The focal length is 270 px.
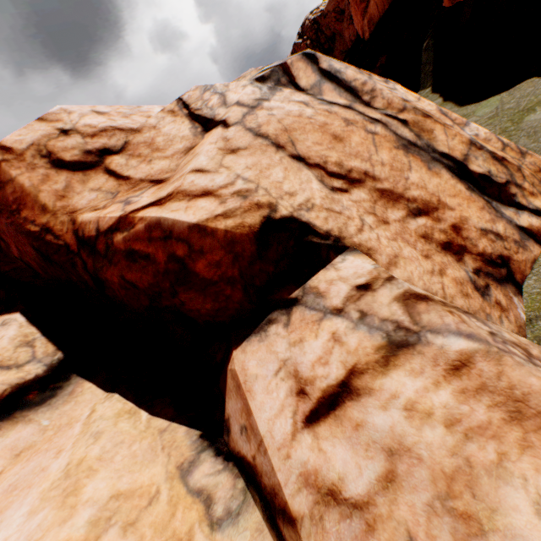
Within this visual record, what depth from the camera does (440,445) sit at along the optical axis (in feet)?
7.54

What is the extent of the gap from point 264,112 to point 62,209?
4360mm

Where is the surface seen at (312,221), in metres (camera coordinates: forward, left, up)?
(4.34, -0.67, 0.79)

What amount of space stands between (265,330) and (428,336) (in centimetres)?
195

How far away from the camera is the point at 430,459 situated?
227 cm

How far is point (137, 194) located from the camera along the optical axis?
4.86m

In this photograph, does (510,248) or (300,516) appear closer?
(300,516)

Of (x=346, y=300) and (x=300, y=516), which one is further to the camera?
(x=346, y=300)

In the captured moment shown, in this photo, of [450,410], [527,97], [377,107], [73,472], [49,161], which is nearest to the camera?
[450,410]

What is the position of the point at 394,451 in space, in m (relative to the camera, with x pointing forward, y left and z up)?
(2.40, -1.10, -1.61)

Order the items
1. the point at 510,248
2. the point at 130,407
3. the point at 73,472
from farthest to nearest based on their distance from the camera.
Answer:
the point at 510,248 > the point at 130,407 > the point at 73,472

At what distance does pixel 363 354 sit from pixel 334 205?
270 cm

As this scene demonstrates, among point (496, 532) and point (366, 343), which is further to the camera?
point (366, 343)

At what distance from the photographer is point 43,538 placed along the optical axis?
7.86ft

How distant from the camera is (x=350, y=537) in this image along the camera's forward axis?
2205 millimetres

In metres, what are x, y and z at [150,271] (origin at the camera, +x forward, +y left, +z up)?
(4.12, 1.82, -0.02)

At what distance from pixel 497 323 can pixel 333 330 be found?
3.66 metres

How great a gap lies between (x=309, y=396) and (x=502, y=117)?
14032mm

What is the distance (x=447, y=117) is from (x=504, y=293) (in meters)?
5.47

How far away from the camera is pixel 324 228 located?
4.33 meters

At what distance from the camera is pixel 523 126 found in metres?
9.65

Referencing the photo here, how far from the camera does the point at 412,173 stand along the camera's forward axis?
5.96 m

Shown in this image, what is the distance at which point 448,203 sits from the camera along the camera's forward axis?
19.3 ft
